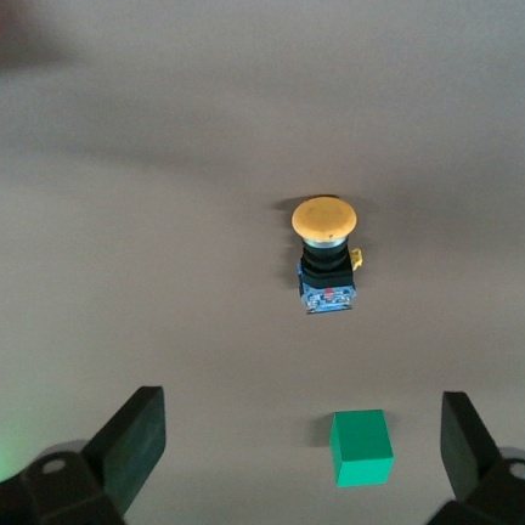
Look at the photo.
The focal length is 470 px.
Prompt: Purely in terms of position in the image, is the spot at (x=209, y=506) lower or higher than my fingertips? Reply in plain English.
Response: The spot at (x=209, y=506) is lower in the image.

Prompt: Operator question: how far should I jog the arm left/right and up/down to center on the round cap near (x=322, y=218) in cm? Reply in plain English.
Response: Shift it 0.4 cm right and 6.4 cm up.

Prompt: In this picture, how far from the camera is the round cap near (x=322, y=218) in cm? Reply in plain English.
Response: It's about 28.1 cm away.

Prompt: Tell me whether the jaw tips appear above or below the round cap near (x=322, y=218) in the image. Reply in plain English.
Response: The jaw tips appear below the round cap near (x=322, y=218) in the image.

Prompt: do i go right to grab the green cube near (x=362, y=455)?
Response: Yes.

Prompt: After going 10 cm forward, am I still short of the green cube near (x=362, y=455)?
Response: Yes.

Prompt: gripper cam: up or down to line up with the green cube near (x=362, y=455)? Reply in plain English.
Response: Shift down, then it points at the green cube near (x=362, y=455).

